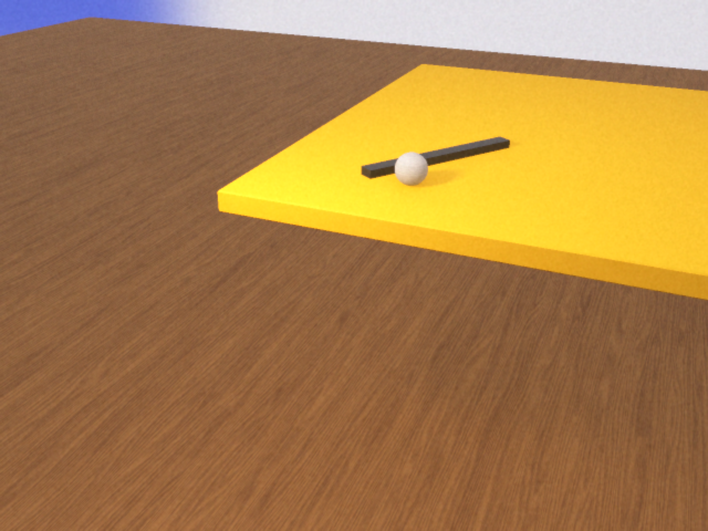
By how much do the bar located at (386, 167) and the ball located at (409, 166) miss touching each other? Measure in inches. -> 1 inch
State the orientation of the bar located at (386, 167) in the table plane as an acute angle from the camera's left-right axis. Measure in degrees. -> 33 deg
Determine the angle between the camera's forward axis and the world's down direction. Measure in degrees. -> 63 deg
